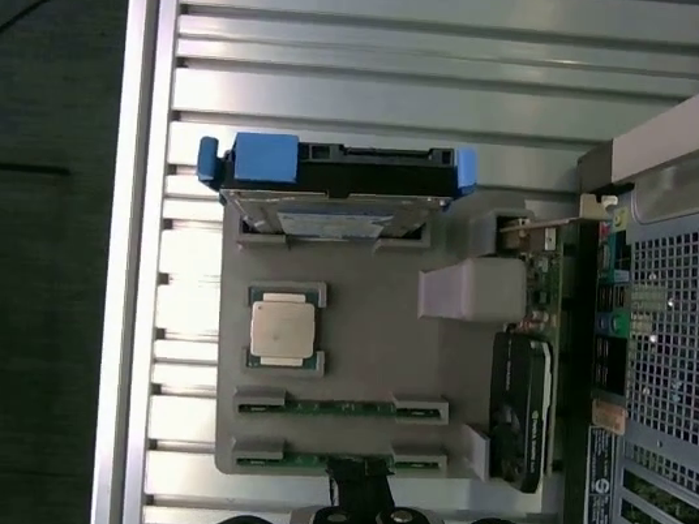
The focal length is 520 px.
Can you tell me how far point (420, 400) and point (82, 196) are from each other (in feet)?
3.686

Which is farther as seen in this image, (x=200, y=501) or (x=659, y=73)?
(x=659, y=73)

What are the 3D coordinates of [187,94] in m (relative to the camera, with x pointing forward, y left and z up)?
(0.378, 0.119, 0.123)

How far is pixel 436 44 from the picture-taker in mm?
393

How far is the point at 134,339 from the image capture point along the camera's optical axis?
0.366m

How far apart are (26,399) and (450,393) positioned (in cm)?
116.7

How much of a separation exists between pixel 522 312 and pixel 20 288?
1276 mm

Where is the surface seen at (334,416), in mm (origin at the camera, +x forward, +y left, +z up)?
(358, 11, -109)

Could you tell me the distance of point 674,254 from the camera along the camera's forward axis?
0.953 feet

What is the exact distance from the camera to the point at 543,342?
0.301 m

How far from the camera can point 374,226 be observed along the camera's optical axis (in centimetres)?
29.5

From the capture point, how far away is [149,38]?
0.383 meters

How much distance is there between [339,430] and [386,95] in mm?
247

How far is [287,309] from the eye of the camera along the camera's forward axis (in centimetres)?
34.9

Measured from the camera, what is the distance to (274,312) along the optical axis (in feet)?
1.143

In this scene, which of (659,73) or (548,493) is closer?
(548,493)

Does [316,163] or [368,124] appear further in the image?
[368,124]

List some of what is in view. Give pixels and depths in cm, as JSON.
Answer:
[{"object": "ram", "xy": [301, 458], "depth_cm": 34.5}, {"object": "grey tray", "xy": [367, 346], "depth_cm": 36.3}]
